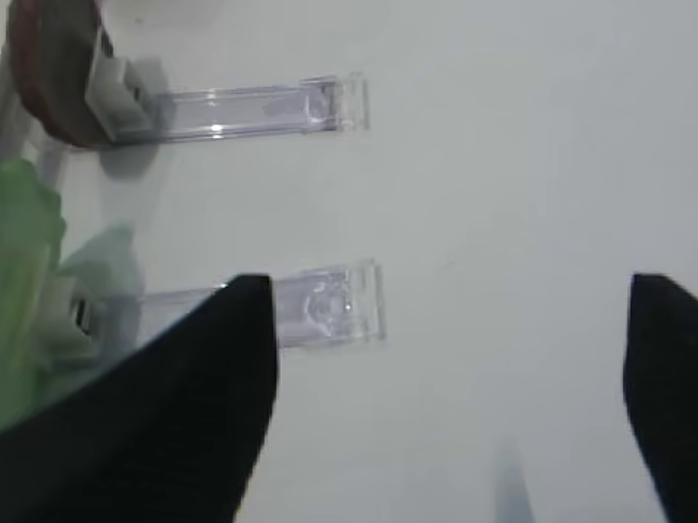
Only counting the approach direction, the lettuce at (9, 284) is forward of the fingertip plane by 14cm.
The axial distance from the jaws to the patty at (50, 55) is 23cm.
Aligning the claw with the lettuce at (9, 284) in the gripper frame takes 17cm to the left and 8cm down.
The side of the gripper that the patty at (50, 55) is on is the left.
